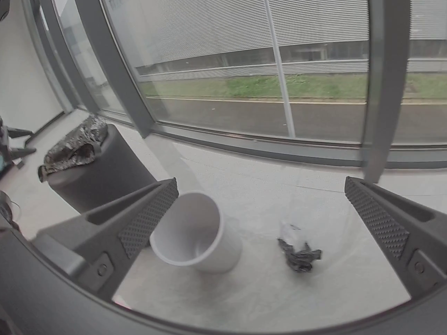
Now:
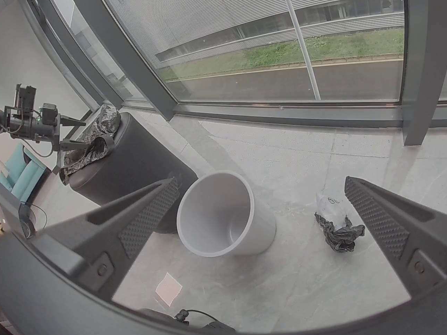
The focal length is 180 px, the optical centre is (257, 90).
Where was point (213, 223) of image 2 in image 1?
[180, 240]
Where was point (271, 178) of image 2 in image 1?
[239, 202]
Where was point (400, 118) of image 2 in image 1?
[361, 159]
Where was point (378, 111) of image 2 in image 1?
[343, 151]
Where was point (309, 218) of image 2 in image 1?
[272, 242]
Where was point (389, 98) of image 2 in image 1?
[353, 141]
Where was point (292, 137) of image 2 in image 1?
[262, 167]
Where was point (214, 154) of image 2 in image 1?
[185, 174]
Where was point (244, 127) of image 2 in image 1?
[217, 152]
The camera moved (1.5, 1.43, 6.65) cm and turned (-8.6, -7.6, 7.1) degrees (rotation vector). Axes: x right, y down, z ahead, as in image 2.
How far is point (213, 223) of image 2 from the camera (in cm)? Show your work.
Same point in image 1: (180, 240)
Lens distortion: too large to triangulate
Depth by eye ≈ 50.7 cm
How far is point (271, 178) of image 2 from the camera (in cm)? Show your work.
Same point in image 1: (239, 202)
Lens distortion: too large to triangulate
Depth by eye ≈ 65.5 cm
